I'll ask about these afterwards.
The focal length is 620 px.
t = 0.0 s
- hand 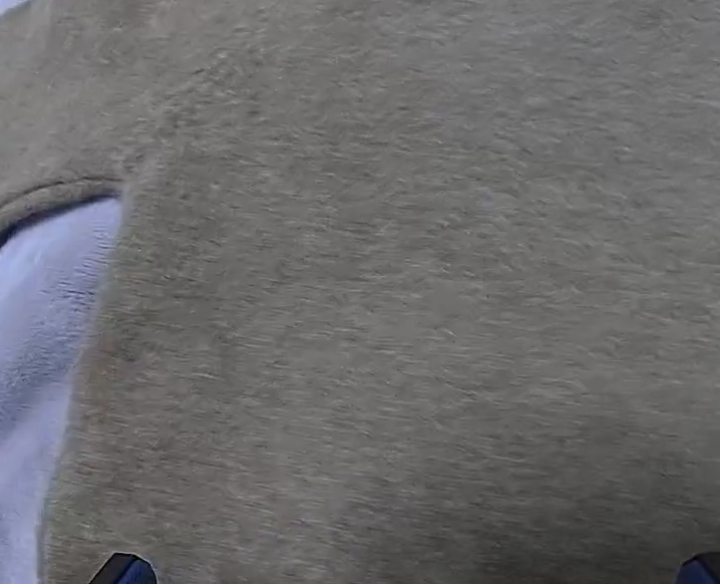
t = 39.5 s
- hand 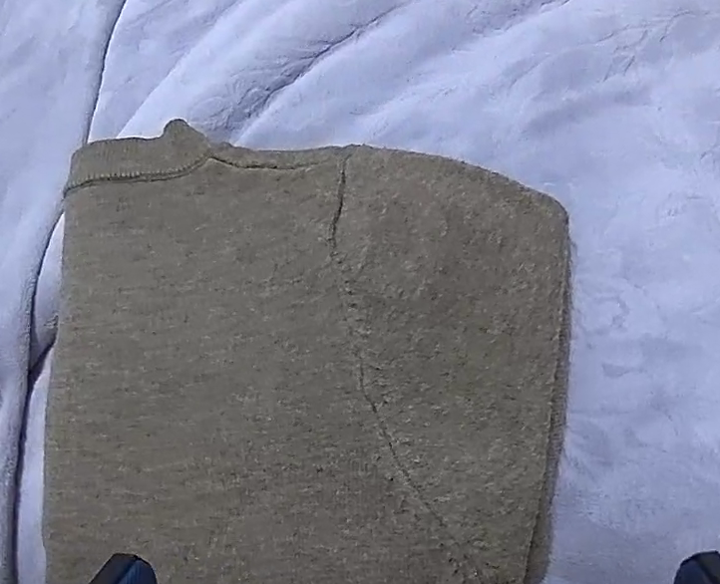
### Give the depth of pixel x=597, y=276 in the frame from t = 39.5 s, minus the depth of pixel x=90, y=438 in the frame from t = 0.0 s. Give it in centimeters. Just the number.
3.2

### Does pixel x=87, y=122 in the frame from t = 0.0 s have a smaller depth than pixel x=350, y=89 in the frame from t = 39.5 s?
Yes.

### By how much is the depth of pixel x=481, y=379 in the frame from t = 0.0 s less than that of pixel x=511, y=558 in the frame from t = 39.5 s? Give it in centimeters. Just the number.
2.6

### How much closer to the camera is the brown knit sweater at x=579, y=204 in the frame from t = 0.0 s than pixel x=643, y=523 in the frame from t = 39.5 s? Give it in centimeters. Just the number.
2.3

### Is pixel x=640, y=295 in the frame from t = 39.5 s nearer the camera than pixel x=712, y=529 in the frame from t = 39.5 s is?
No.

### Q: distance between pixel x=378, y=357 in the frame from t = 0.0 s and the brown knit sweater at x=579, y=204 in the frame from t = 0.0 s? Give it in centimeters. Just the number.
6.0

